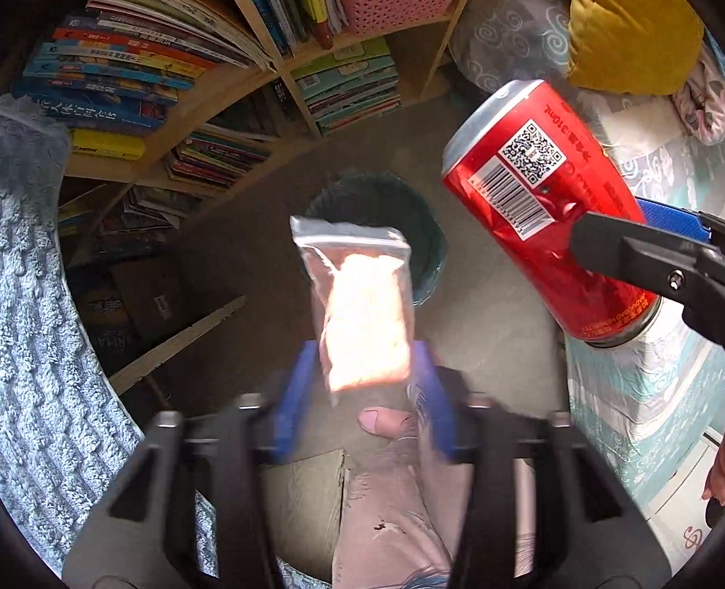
1. Need depth of the wooden bookshelf at (212,100) from the camera. Tell me briefly.
Depth: 0.293 m.
2. Camera-to-round dark teal bin at (428,233) range? Tell me briefly.
I'd say 0.483 m.
3. So how far is the round dark teal bin at (428,233) from the wooden bookshelf at (212,100)? Tell me briefly.
Approximately 0.418 m.
4. The spot at pixel (242,417) and the spot at pixel (221,314): which one is nearer to the camera? Tell me briefly.
It looks like the spot at pixel (242,417) is nearer.
5. What's the camera's distance to the spot at pixel (250,278)? Tell me briefly.
Roughly 0.724 m from the viewpoint.
6. What depth does the camera see the spot at pixel (346,327) at? Tell me briefly.
Its depth is about 0.101 m.
7. What's the depth of the spot at pixel (274,260) in this frame? Tell me briefly.
I'd estimate 0.715 m.
8. What distance separates the spot at pixel (191,321) from the camera? Tell me briefly.
Estimated at 0.660 m.
